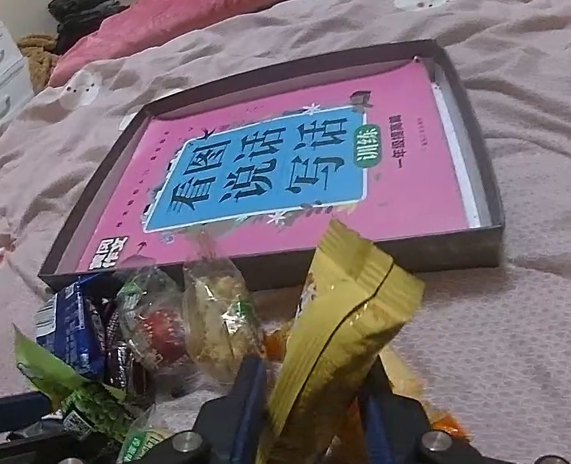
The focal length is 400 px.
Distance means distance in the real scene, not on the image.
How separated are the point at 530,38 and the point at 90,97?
0.62 m

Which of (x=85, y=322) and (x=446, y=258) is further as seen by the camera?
(x=85, y=322)

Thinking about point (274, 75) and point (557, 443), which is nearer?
point (557, 443)

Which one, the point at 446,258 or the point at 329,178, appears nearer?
the point at 446,258

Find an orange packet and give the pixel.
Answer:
[440, 426]

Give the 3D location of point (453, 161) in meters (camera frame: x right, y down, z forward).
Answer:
(0.105, -0.046, 0.231)

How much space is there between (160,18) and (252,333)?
2.465 ft

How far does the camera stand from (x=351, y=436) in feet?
0.39

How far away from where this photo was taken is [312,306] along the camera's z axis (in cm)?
10.1

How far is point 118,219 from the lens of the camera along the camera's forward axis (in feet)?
1.03

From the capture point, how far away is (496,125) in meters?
0.24

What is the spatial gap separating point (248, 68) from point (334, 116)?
0.18 meters

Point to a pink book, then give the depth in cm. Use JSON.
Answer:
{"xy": [293, 175], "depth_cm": 27.2}

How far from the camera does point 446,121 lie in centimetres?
25.8

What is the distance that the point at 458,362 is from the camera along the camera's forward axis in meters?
0.15

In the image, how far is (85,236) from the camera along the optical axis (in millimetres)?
304

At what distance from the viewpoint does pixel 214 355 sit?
153 mm

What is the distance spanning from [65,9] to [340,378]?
247.9cm

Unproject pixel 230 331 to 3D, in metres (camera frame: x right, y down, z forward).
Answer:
(-0.022, 0.039, 0.153)

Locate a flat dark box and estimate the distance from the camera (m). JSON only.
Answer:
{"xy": [473, 150], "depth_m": 0.218}

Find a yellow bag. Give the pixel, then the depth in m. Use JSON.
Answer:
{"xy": [338, 362], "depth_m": 0.093}
